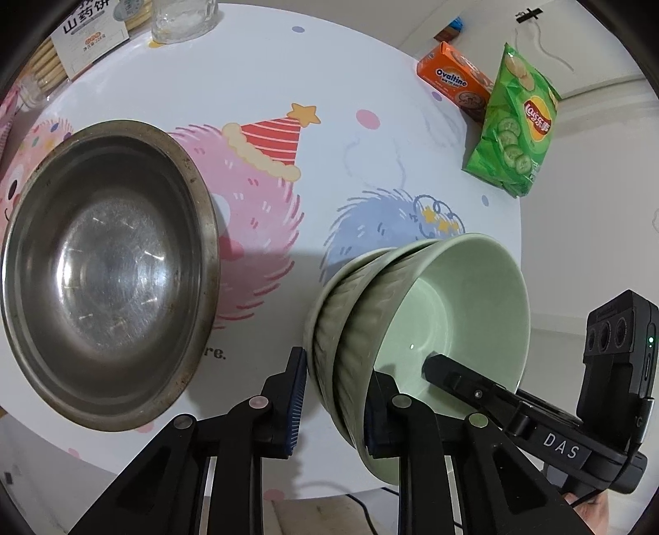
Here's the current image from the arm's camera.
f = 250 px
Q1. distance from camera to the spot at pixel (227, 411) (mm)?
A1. Estimated at 166 millimetres.

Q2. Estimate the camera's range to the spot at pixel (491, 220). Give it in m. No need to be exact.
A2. Close to 0.26 metres.

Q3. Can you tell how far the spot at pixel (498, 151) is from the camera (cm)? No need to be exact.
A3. Estimated at 21 centimetres.

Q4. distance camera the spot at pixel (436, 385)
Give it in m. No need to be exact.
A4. Around 0.14 metres.

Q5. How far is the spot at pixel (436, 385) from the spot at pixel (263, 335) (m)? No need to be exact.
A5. Approximately 0.12 metres.

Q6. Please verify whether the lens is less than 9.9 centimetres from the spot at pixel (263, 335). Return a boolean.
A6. false

